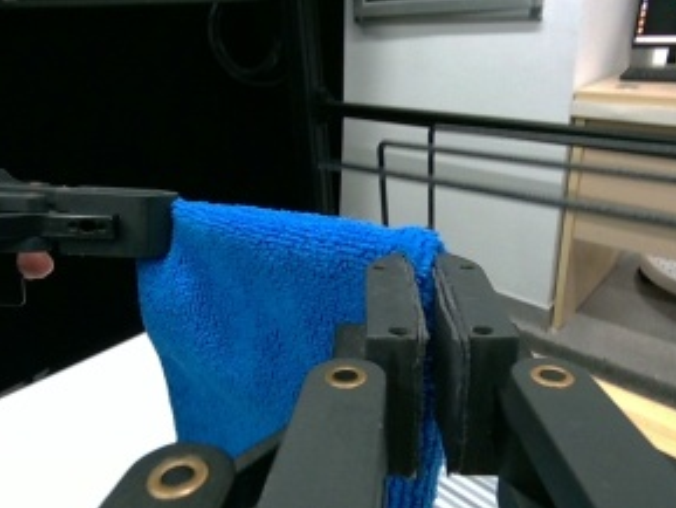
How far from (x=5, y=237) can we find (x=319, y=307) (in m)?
0.115

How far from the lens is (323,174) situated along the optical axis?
1.667 meters

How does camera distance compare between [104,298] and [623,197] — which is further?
[104,298]

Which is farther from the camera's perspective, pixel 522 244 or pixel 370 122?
pixel 370 122

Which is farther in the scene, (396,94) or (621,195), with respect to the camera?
(396,94)

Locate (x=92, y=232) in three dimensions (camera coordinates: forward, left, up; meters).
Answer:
(0.194, 0.090, 0.008)

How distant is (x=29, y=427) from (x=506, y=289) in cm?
143.5

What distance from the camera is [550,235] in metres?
1.470

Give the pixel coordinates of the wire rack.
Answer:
(583, 158)

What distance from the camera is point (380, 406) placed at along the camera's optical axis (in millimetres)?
62

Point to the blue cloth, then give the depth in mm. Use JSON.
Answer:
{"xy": [267, 321], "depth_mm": 165}

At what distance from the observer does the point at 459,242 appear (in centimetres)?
171.4

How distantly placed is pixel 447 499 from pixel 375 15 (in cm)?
151.7

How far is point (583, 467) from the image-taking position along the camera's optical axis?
50mm

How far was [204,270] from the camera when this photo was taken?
186 mm

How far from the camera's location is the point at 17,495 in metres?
0.419

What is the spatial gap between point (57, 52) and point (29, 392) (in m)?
0.965

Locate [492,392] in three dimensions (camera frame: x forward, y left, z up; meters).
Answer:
(0.076, -0.024, -0.021)

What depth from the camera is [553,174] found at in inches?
54.41
